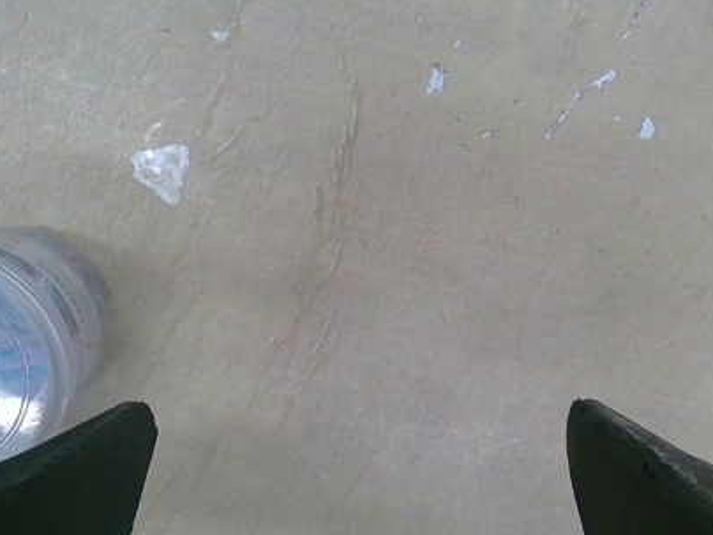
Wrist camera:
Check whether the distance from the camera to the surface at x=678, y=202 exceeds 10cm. Yep.
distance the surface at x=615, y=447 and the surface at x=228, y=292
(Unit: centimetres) Roughly 13.2cm in a straight line.
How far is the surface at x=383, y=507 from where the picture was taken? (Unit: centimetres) Around 23.1cm.
